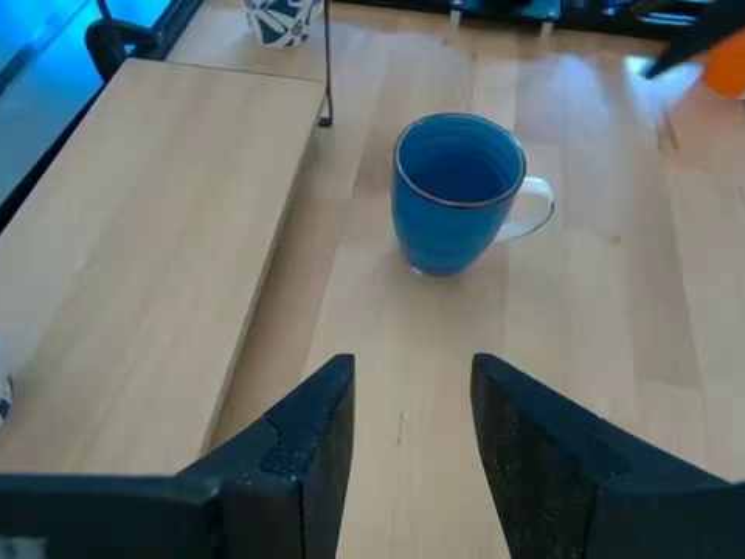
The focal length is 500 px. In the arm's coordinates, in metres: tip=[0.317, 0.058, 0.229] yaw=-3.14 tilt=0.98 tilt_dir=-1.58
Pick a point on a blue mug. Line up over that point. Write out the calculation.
Blue mug: pixel (461, 190)
Where the gripper would land: (376, 547)
Gap right in the picture ≈ 0.063 m
Gap up in the picture ≈ 0.230 m
Picture right, in the arm's axes = (cos(yaw), sin(yaw)) = (cos(-3.14), sin(-3.14)) = (-1.000, -0.002)
Picture up, in the arm's axes = (-sin(yaw), cos(yaw)) = (0.002, -1.000)
Move = gap right × picture right + gap up × picture up = 0.063 × (-1.000, -0.002) + 0.230 × (0.002, -1.000) = (-0.063, -0.230) m
Goal = tip + move = (0.317, 0.058) + (-0.063, -0.230) = (0.254, -0.172) m
Length of the move = √((-0.063)² + (-0.230)²) = 0.238 m
Lined up before the move (within 0.02 m)? 0.238 ≥ 0.02, so no
